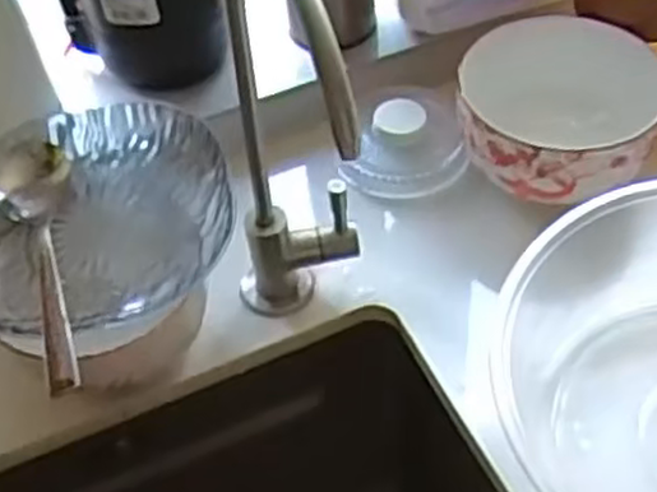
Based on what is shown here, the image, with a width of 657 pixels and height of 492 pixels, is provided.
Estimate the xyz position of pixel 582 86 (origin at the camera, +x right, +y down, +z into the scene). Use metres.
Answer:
(0.160, -0.101, 0.575)

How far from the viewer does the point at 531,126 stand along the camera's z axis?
0.59 metres

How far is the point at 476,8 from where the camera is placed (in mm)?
629

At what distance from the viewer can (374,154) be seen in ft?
1.95

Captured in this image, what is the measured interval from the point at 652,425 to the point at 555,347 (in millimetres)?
64

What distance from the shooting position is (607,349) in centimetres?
49.6

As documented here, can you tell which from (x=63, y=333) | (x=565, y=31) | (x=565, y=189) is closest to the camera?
(x=63, y=333)

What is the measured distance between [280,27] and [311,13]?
0.38 meters

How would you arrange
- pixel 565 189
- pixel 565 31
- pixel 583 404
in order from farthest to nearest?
pixel 565 31 → pixel 565 189 → pixel 583 404

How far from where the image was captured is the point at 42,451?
0.50m

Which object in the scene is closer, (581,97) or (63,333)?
(63,333)

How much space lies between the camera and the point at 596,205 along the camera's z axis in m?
0.47

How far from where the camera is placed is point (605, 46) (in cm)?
56.7

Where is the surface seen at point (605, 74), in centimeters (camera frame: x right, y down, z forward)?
(17.2, -10.7, 56.7)

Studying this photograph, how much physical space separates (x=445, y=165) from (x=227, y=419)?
0.21 metres

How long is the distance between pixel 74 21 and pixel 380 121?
0.21 metres

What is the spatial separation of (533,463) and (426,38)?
1.022 feet

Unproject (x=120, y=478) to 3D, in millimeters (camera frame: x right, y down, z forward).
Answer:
(-123, 138, 551)

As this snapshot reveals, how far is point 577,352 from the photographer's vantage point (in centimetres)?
49.7

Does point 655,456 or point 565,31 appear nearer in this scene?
point 655,456

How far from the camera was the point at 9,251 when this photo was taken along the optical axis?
1.605 ft

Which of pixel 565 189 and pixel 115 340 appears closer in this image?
pixel 115 340

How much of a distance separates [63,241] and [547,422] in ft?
0.90
